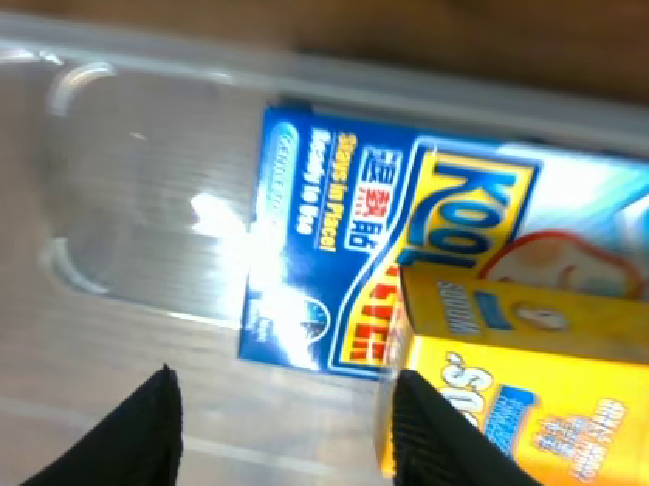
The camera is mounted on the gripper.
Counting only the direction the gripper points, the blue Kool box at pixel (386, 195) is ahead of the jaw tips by 8.3 cm.
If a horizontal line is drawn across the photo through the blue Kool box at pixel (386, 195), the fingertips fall below it.
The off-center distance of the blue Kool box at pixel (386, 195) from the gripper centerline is 3.2 cm right.
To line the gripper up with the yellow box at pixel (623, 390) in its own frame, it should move 9.8 cm right and 3.3 cm down.
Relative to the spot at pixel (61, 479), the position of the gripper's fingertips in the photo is higher.
